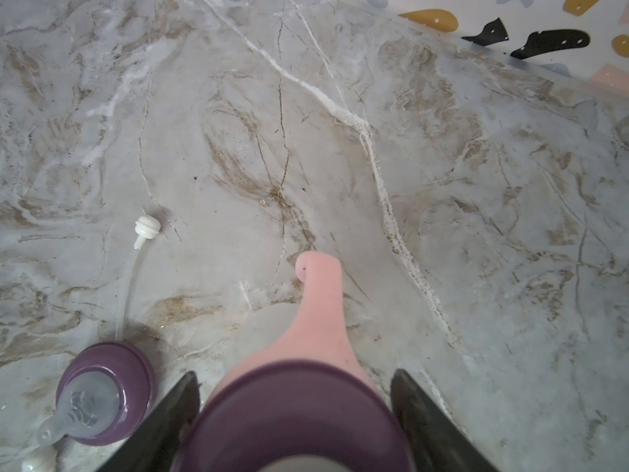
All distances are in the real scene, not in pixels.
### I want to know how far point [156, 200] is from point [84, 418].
The Euclidean distance from point [156, 200] to point [84, 418] measures 15.7 centimetres.

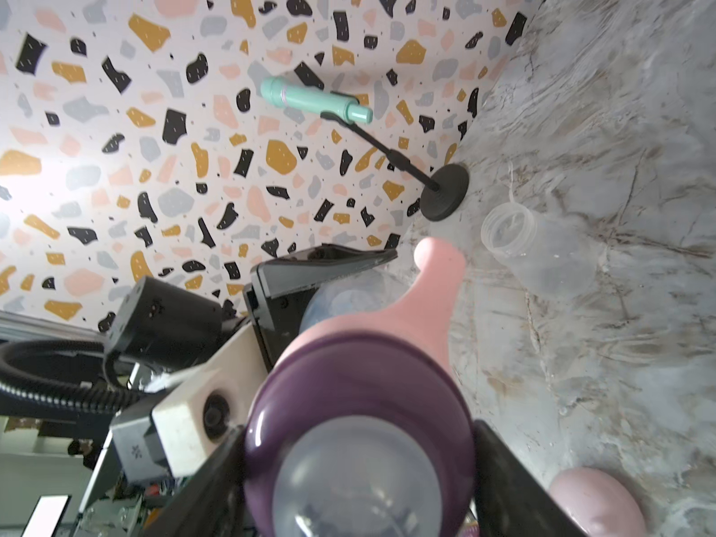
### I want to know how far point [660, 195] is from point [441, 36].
The Euclidean distance from point [660, 195] to point [441, 36] measures 48.1 centimetres.

